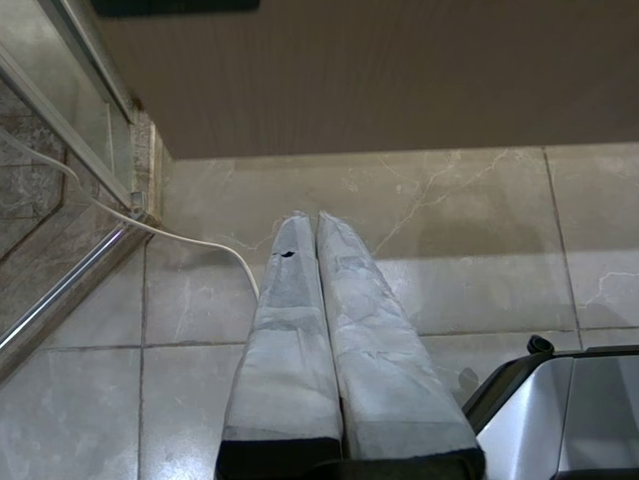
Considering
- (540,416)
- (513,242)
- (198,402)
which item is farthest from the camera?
(513,242)

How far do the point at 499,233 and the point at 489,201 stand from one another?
0.155 ft

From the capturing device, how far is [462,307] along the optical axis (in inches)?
26.09

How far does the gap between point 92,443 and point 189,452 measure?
4.81 inches

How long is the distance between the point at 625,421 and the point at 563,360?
0.094m

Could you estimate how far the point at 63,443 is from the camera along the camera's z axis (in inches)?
22.03

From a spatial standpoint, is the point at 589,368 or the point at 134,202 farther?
the point at 134,202

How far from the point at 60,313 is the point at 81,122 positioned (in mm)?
256

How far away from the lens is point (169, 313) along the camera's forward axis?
2.026 ft

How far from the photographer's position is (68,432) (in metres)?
0.563

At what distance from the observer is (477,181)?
71.1 centimetres

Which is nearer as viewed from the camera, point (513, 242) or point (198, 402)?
point (198, 402)

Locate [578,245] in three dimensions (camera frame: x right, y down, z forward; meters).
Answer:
(0.352, 0.008, 0.700)

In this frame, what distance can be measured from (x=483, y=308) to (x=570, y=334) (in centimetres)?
11.8

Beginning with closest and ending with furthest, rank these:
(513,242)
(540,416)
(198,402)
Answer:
(540,416) < (198,402) < (513,242)

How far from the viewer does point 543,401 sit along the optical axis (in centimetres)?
41.3

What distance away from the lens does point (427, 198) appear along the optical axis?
0.698m

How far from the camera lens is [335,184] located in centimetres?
69.0

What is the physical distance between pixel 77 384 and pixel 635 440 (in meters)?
0.588

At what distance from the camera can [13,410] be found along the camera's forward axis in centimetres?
56.2

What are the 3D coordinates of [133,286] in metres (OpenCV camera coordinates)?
(-0.249, 0.062, 0.621)

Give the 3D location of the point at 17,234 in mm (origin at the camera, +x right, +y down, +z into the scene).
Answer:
(-404, -8, 604)

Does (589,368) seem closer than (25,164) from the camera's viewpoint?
Yes
